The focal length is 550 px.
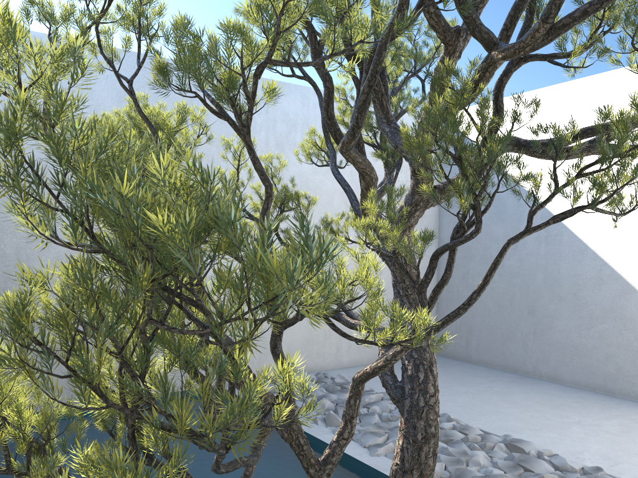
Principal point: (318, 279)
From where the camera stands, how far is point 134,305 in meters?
0.57

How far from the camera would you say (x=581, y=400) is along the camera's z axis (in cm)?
455

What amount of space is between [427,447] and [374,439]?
147 cm

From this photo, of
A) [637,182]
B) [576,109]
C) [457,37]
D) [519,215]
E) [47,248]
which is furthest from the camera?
[519,215]

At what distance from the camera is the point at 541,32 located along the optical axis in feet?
4.19

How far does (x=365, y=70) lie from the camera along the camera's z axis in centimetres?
141

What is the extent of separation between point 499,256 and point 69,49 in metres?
1.19

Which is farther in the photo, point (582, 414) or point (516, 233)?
point (516, 233)

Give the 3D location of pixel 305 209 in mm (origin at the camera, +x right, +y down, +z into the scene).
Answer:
(-64, -331, 2621)

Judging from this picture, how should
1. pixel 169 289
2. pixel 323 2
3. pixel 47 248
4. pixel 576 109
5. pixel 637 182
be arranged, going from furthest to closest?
pixel 576 109, pixel 47 248, pixel 637 182, pixel 323 2, pixel 169 289

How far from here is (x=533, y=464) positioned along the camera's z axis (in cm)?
311

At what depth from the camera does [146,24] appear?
1509mm

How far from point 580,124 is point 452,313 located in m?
4.08

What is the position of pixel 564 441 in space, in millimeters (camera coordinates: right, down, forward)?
(1599, 1059, 3585)

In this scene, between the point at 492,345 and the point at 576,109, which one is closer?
the point at 576,109

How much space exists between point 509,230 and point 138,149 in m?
5.26

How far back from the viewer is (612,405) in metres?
4.42

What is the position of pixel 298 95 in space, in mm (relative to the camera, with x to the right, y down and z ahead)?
(-196, -1721, 5166)

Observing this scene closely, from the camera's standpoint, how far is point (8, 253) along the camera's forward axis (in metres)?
3.91

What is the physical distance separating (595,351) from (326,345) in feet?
8.05

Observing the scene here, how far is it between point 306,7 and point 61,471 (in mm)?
1287

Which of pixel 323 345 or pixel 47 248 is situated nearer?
pixel 47 248

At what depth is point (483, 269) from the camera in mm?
5798
